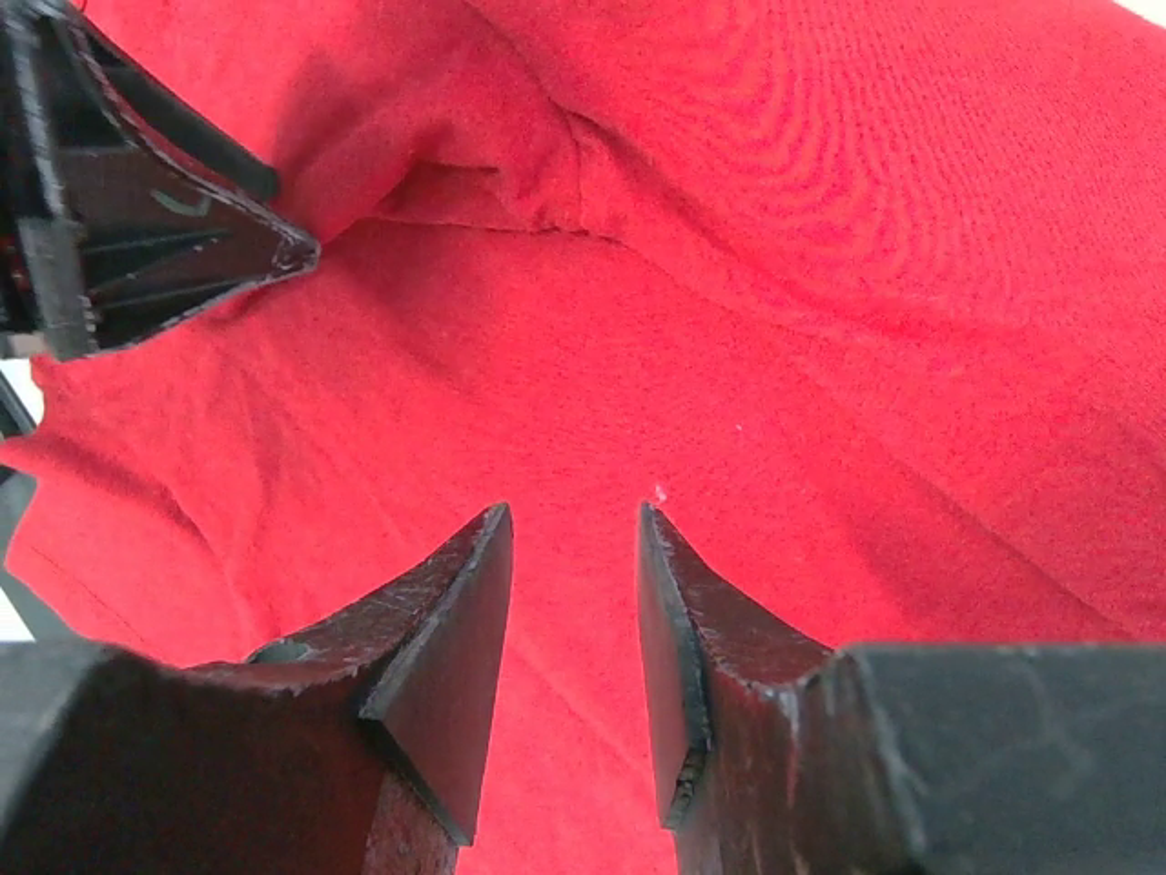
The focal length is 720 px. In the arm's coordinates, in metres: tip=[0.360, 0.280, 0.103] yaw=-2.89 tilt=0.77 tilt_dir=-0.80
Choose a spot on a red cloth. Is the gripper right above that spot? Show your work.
Red cloth: at (798, 274)
Where the gripper would land: (701, 438)
Offset right in the picture ≈ 0.028 m
Offset up in the picture ≈ 0.050 m
Picture right, in the arm's axes = (cos(yaw), sin(yaw)) = (cos(-2.89), sin(-2.89)) = (-0.969, -0.249)
Picture up, in the arm's axes = (-sin(yaw), cos(yaw)) = (0.249, -0.969)
Move = offset right × picture right + offset up × picture up = 0.028 × (-0.969, -0.249) + 0.050 × (0.249, -0.969) = (-0.015, -0.055) m
New position = tip + move = (0.360, 0.280) + (-0.015, -0.055) = (0.345, 0.225) m
Length of the move = √((-0.015)² + (-0.055)²) = 0.057 m
Lined up (within 0.02 m)? 0.057 ≥ 0.02, so no
